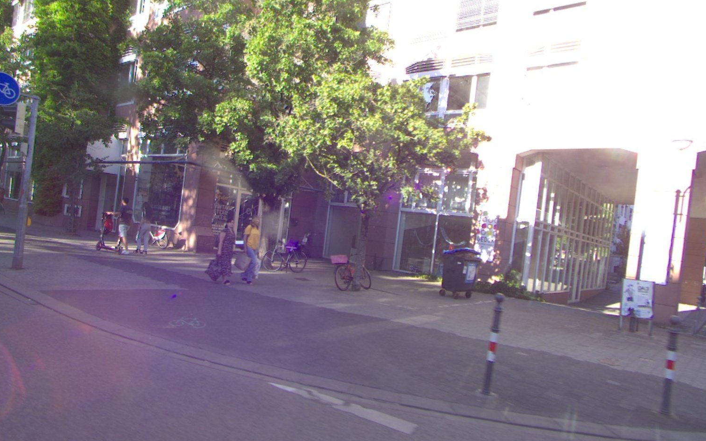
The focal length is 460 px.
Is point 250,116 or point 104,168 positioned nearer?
point 250,116

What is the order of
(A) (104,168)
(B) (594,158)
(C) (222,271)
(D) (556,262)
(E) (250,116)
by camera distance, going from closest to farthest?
(C) (222,271), (E) (250,116), (B) (594,158), (A) (104,168), (D) (556,262)

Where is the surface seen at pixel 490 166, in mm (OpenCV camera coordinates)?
(4977, -1877, 17208)

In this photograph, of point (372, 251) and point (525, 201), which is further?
point (372, 251)

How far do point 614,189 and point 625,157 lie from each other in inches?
306

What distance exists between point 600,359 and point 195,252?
13.4 meters

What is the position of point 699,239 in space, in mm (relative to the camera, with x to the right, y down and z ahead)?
(18012, 976, 25220)

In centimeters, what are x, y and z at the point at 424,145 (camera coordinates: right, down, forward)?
(188, -191, 1248)

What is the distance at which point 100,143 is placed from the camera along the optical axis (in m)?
20.5

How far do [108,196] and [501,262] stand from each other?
1824cm

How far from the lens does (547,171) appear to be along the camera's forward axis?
2039 cm

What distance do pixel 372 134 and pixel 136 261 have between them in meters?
7.98

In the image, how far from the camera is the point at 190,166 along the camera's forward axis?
17.1m

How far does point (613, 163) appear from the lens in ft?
56.1

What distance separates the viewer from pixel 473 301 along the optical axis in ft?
46.4

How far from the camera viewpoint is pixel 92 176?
17.6 metres

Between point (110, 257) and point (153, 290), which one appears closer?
point (153, 290)

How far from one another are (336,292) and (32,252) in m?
8.03

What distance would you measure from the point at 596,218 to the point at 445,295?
47.0 ft

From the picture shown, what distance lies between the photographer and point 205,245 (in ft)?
56.1

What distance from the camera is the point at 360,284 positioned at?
43.3ft

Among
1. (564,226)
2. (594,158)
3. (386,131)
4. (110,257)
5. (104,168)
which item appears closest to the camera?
(386,131)

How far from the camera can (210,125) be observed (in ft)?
39.7
